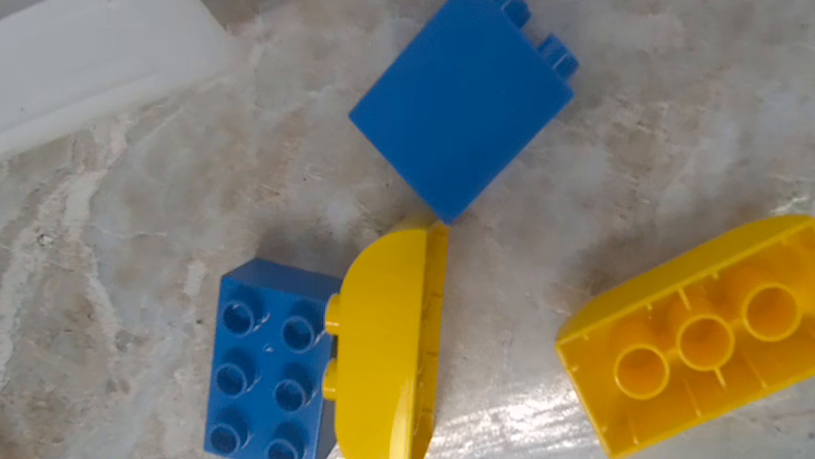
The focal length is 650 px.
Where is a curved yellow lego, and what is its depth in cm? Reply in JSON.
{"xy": [384, 314], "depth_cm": 15.1}
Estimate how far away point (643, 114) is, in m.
0.165
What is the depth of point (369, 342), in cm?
15.2
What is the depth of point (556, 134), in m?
0.168
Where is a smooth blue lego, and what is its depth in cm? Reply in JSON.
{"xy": [474, 89], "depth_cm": 13.7}
